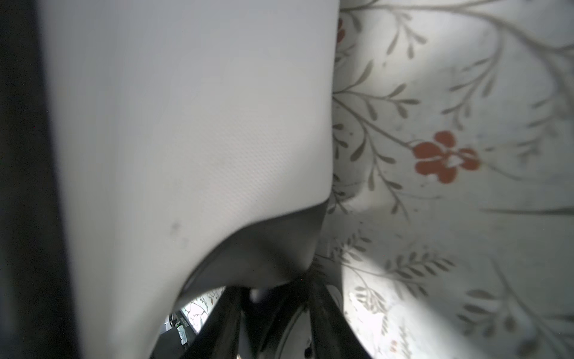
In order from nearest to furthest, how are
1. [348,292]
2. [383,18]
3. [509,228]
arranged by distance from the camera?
[509,228] → [383,18] → [348,292]

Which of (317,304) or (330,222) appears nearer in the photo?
(317,304)

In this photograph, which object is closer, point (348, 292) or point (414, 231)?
point (414, 231)

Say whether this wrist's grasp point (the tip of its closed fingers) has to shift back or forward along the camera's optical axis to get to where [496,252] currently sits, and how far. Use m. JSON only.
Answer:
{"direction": "back", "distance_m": 0.026}

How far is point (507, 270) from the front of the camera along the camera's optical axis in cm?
6.7

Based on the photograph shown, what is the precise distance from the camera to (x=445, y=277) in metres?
0.080

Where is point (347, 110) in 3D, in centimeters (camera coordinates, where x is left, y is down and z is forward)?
(-3.6, -3.1, 10.3)

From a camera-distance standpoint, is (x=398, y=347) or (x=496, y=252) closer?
(x=496, y=252)

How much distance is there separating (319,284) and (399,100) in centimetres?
8.0

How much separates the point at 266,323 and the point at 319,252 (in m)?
0.052

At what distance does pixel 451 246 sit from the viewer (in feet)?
0.254

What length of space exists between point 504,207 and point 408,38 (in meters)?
0.066

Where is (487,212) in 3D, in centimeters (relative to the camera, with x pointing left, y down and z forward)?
(-7.2, 1.2, 6.9)

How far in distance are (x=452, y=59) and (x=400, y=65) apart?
0.67 inches

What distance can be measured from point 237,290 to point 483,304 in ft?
0.302

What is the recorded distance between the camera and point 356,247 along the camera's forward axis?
0.357ft

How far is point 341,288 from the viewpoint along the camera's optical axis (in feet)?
0.391

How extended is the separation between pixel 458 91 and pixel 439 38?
2.0 centimetres

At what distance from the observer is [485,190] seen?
2.70 inches

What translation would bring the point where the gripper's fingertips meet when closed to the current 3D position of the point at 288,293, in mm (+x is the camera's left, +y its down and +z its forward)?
(-6, 3, 3)

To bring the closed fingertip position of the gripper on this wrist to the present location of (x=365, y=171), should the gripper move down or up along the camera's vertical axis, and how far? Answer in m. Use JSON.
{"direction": "up", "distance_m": 0.052}

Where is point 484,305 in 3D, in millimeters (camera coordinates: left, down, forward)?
(-75, 44, 72)

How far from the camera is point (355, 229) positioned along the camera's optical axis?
108mm

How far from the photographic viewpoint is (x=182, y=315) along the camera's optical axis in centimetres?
44.6

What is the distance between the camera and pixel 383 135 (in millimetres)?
92

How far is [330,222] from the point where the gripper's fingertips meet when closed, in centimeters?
4.8

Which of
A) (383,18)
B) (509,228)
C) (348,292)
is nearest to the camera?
(509,228)
